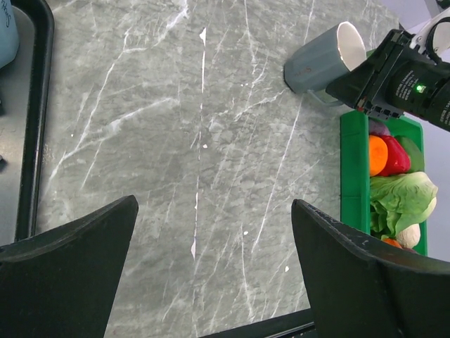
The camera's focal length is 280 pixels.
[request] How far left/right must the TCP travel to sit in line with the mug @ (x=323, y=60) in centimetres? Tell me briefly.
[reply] Should be 14.8 cm to the right.
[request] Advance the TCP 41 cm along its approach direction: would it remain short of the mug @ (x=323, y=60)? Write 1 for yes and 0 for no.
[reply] 0
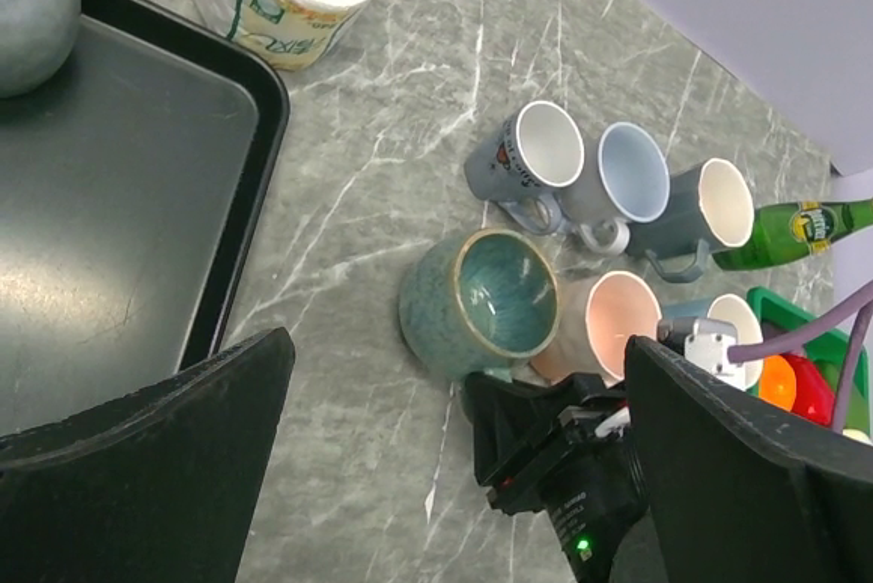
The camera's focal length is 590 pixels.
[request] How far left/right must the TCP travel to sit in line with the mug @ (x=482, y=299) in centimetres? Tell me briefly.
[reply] Should be 0.5 cm to the right.
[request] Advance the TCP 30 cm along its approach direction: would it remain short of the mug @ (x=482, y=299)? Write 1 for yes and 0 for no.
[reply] 0
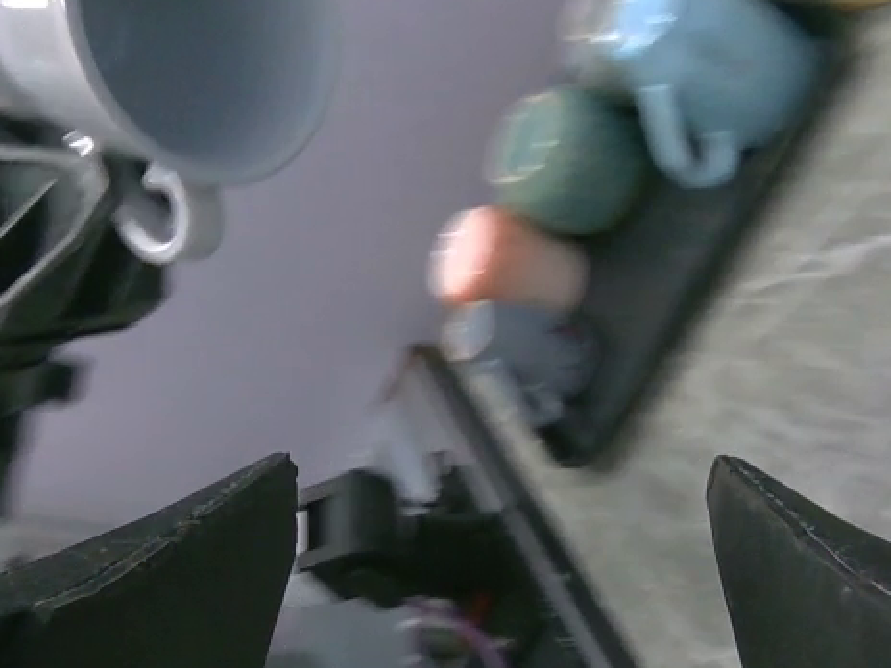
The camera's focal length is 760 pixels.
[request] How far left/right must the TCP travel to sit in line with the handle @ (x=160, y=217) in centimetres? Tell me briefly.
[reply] Should be 11.0 cm to the left.
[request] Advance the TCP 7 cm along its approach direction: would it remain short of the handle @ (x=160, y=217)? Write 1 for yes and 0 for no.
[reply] 1
